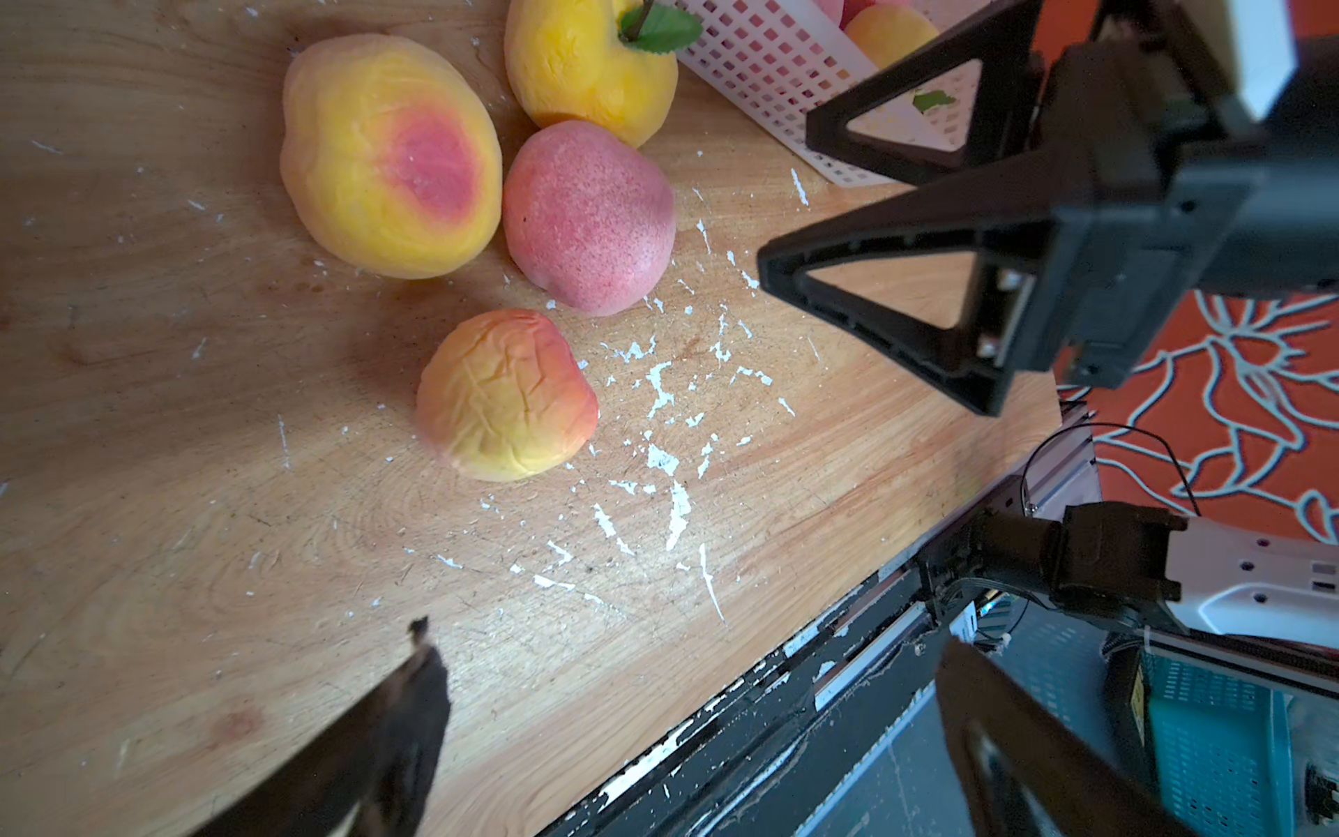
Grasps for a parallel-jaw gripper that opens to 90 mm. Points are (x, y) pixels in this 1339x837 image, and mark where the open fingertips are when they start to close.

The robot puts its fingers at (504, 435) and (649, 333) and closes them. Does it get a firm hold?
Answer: No

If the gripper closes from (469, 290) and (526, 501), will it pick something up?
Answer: Yes

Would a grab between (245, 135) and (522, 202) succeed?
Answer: Yes

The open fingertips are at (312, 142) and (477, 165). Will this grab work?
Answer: No

